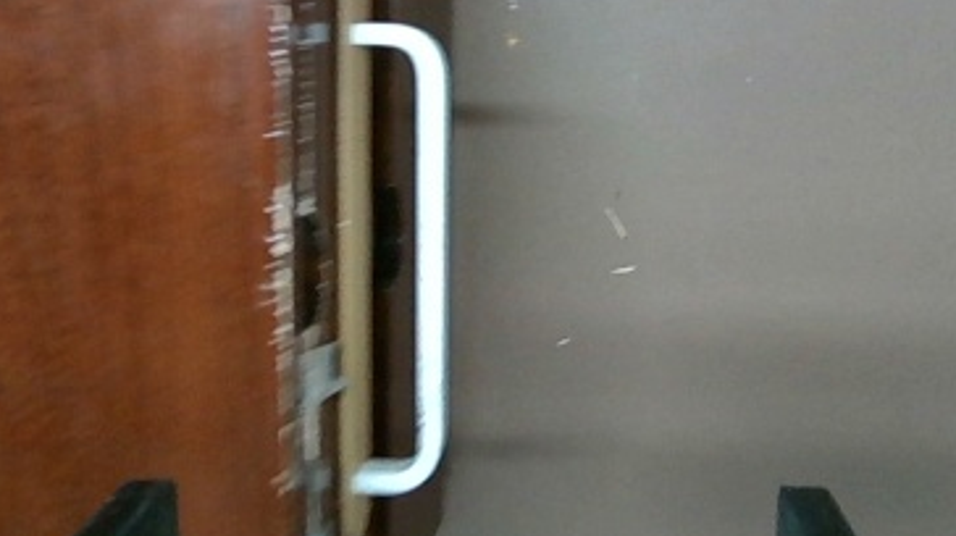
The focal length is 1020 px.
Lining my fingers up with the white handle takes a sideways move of 5 cm to the left.
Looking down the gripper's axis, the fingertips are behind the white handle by 19 cm.
